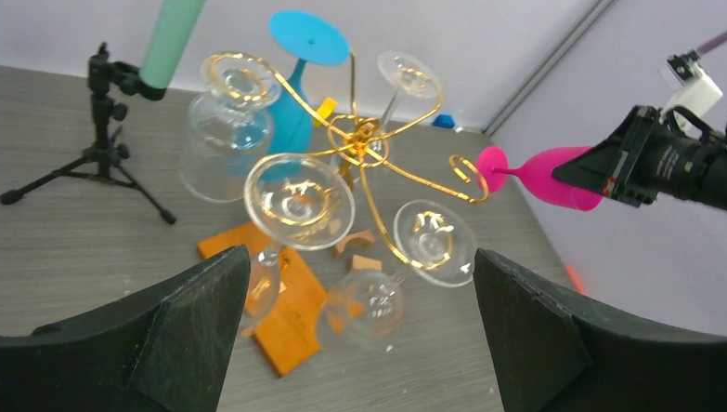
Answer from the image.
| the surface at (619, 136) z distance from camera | 41.9 centimetres |
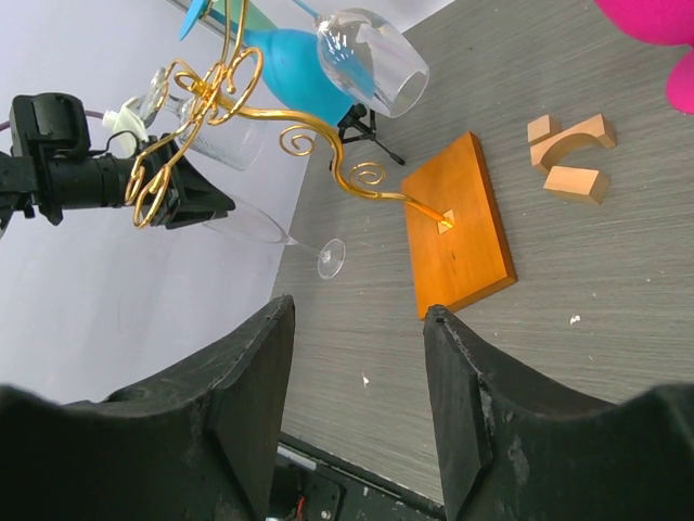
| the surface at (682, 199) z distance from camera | 37.2 centimetres |
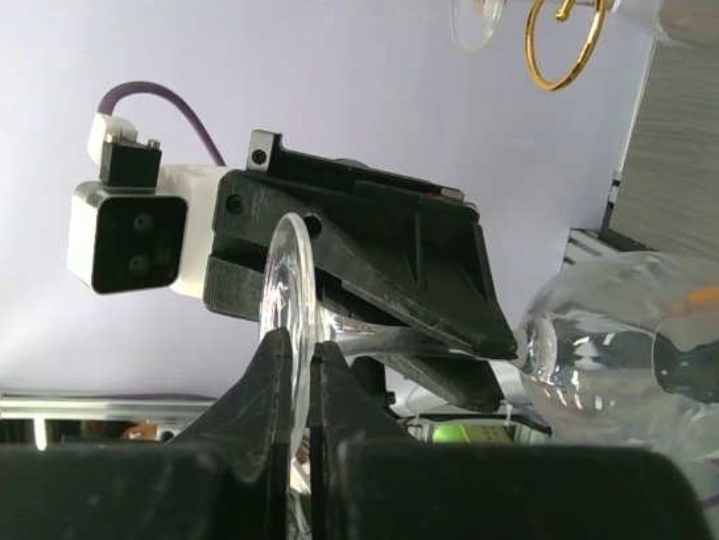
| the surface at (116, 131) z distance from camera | 22.9 centimetres |
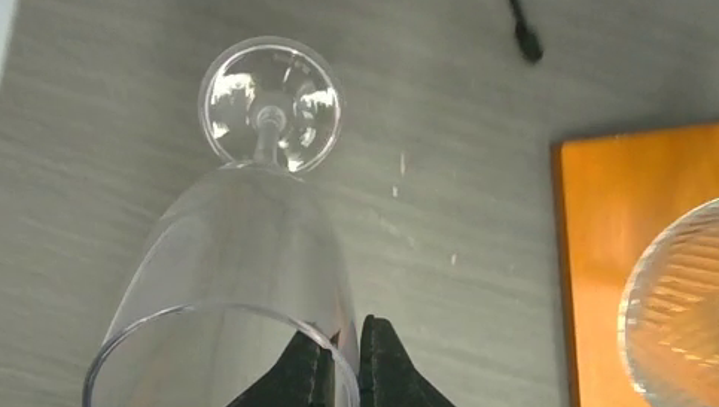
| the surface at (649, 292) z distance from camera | 15.9 centimetres |
